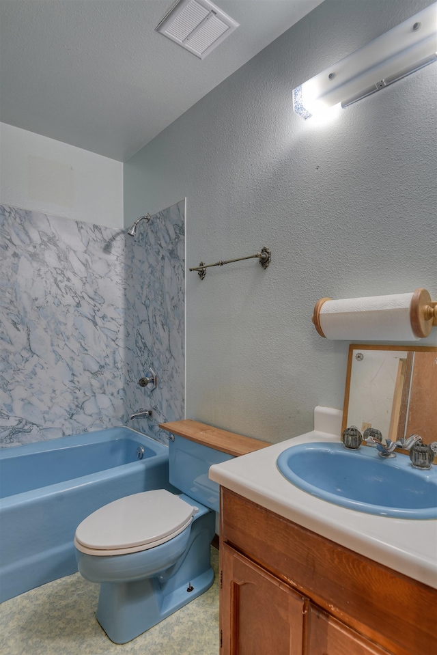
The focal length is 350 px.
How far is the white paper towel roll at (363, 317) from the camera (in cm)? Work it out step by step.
Endpoints: (320, 325), (410, 316)
Real size ≈ 28.1 cm
Size in pixels = √((410 − 320)² + (325 − 316)²) = 90 px
Depth = focal length × real size / size in pixels = 350 × 28.1 / 90 = 109.3 cm
